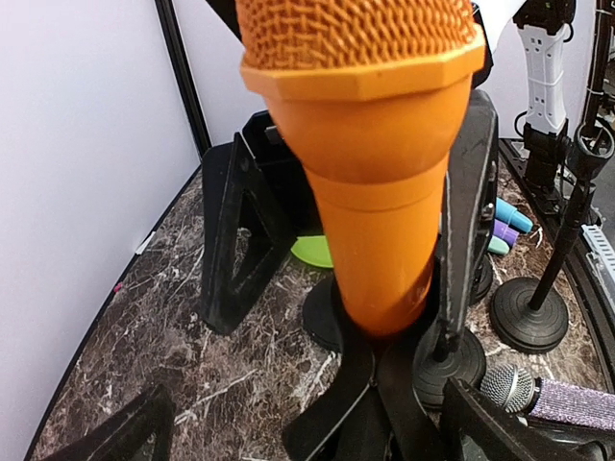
in-plane offset from the gripper axis to the orange microphone at (363, 81) (millimeters; use signs: + is right and up)	8, 89
the purple microphone at (545, 399) sideways distance from gripper (millimeters; count right as positive)	230
the purple microphone at (545, 399) approach depth from the fingertips (millimeters)	79
the purple microphone at (545, 399) up/down offset (gripper frame) (millimeters; positive means up)	-149
